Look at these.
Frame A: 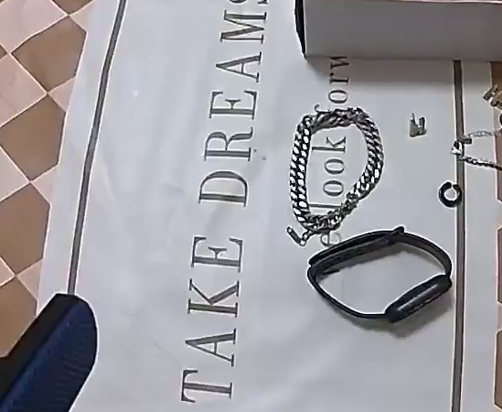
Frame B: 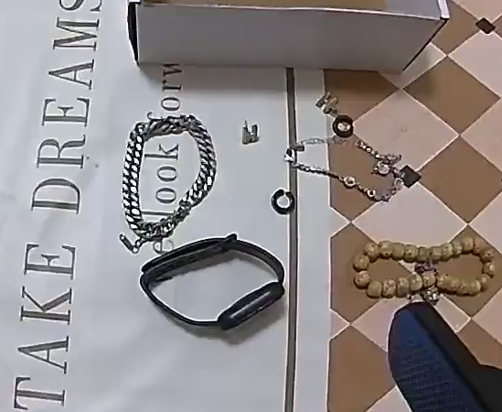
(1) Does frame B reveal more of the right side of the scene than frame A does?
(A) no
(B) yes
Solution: (B) yes
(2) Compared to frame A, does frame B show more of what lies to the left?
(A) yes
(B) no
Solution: (B) no
